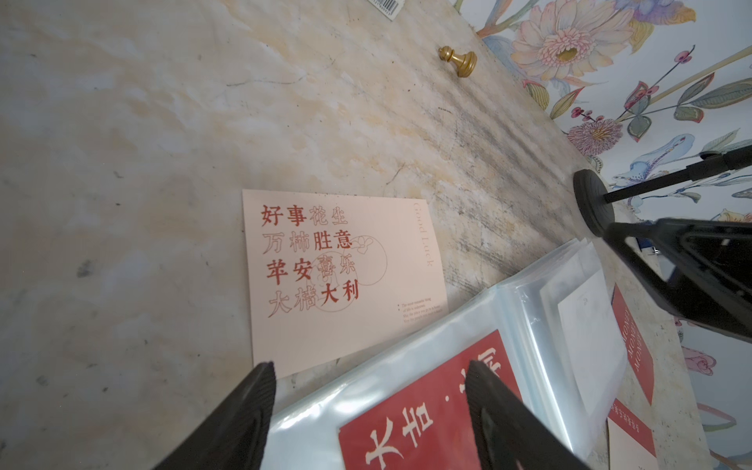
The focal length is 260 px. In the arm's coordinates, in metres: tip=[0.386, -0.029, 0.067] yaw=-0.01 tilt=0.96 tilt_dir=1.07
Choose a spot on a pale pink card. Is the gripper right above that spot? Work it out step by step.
Pale pink card: at (346, 275)
Going straight down, the gripper lands at: (311, 362)
Offset right in the picture ≈ 0.018 m
Offset up in the picture ≈ 0.045 m
Picture right, in the arm's axes = (cos(yaw), sin(yaw)) = (cos(-0.01), sin(-0.01)) = (1.000, -0.010)
Picture up, in the arm's axes = (-sin(yaw), cos(yaw)) = (0.010, 1.000)
Move = offset right × picture right + offset up × picture up = 0.018 × (1.000, -0.010) + 0.045 × (0.010, 1.000) = (0.018, 0.045) m
Target = tip + move = (0.386, -0.029) + (0.018, 0.045) = (0.404, 0.016) m
Length of the move = √(0.018² + 0.045²) = 0.048 m
Lined up (within 0.02 m)? 0.048 ≥ 0.02, so no
